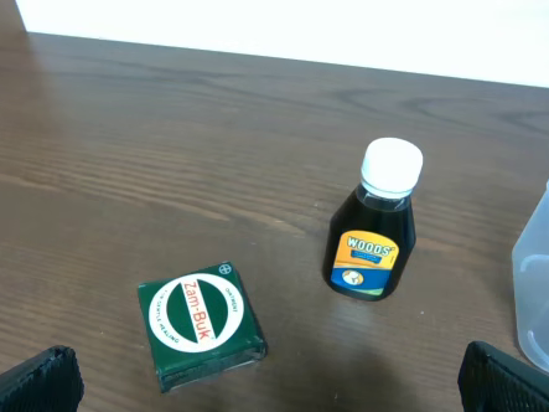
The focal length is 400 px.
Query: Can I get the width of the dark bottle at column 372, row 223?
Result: Roughly 45 millimetres.
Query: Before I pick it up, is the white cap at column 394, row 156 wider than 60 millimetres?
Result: no
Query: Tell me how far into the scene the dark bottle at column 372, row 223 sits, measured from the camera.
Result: 236 millimetres or so.
